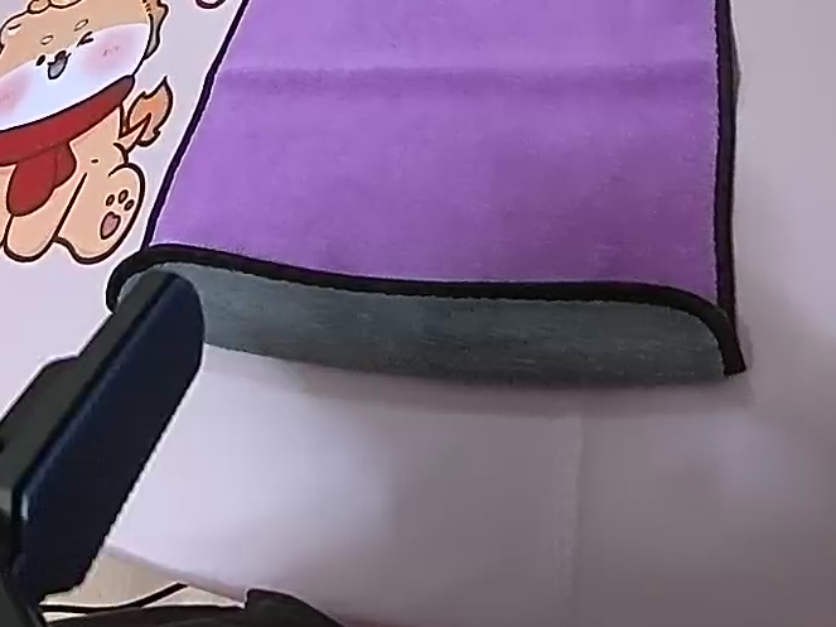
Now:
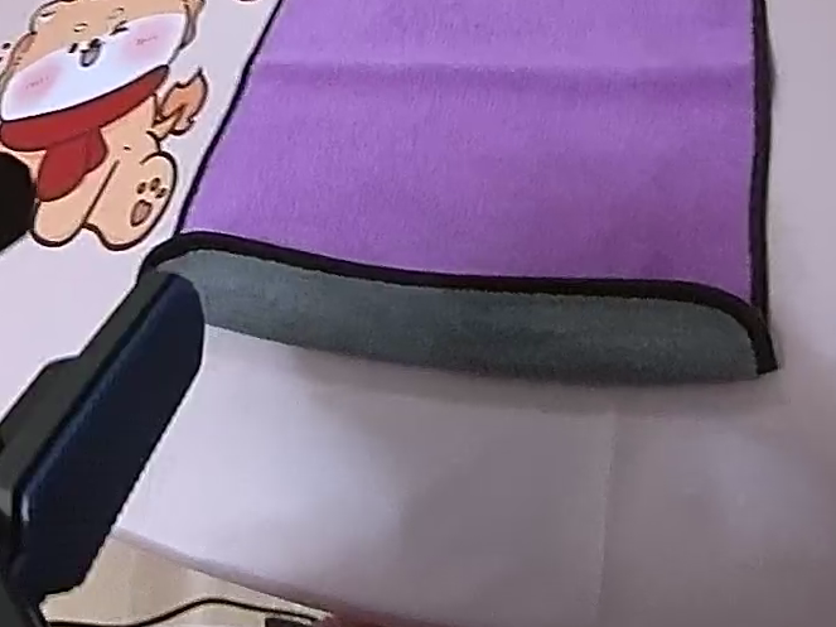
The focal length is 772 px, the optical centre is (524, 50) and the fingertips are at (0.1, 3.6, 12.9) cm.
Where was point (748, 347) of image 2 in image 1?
[714, 348]
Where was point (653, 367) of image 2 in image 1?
[618, 370]
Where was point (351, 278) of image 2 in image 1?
[315, 286]
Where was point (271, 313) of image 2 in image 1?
[237, 323]
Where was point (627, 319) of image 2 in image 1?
[590, 322]
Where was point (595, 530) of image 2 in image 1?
[564, 533]
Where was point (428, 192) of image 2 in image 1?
[391, 197]
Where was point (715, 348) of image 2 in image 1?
[681, 349]
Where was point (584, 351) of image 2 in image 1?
[548, 355]
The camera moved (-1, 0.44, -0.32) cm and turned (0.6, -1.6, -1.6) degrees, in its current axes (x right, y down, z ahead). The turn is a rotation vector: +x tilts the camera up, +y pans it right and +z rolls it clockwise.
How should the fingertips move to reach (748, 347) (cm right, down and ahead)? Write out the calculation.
In image 1: (714, 348)
Lens distortion: too large to triangulate
Depth by eye ≈ 28.6 cm
Right of the camera ≈ 9.0 cm
Down from the camera ≈ 12.0 cm
From the fingertips = (right, down, depth) - fingertips = (9.0, 12.0, 28.6) - (0.1, 3.6, 12.9) = (8.9, 8.4, 15.7) cm
Between the fingers? no
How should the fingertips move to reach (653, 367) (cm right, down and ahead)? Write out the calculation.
In image 1: (618, 370)
Lens distortion: too large to triangulate
Depth by eye ≈ 29.2 cm
Right of the camera ≈ 5.2 cm
Down from the camera ≈ 12.9 cm
From the fingertips = (right, down, depth) - fingertips = (5.2, 12.9, 29.2) - (0.1, 3.6, 12.9) = (5.1, 9.3, 16.3) cm
Between the fingers? no
